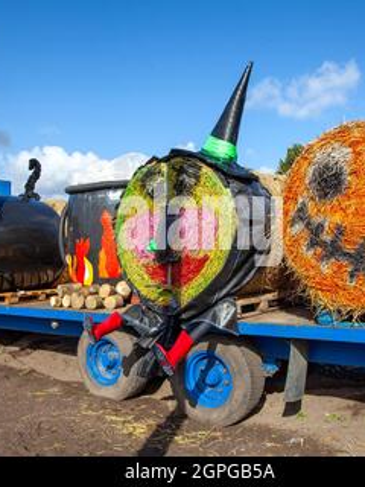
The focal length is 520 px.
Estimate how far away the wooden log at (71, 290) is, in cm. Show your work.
Endpoints: (56, 290), (82, 286)
Physical size ≈ 33.2 cm
Size in pixels = √((82 − 56)² + (290 − 286)²) = 26 px
Depth = focal length × physical size / size in pixels = 520 × 33.2 / 26 = 664.0 cm
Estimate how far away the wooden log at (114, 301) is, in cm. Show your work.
Endpoints: (103, 305), (123, 298)
Physical size ≈ 24.8 cm
Size in pixels = √((123 − 103)² + (305 − 298)²) = 21 px
Depth = focal length × physical size / size in pixels = 520 × 24.8 / 21 = 614.1 cm
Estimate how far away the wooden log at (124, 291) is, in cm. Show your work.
Endpoints: (124, 280), (124, 301)
Physical size ≈ 25.0 cm
Size in pixels = 301 − 280 = 21 px
Depth = focal length × physical size / size in pixels = 520 × 25.0 / 21 = 619.0 cm
